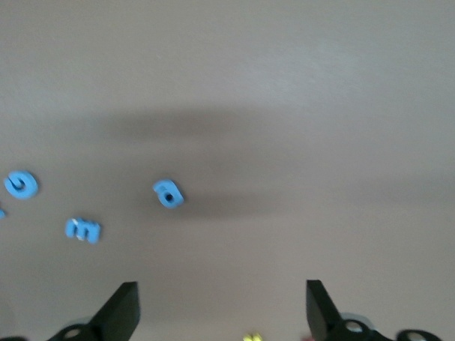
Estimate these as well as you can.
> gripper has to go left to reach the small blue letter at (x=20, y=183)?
yes
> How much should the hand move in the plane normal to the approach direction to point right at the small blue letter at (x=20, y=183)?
left: 24.8 cm and up: 3.7 cm
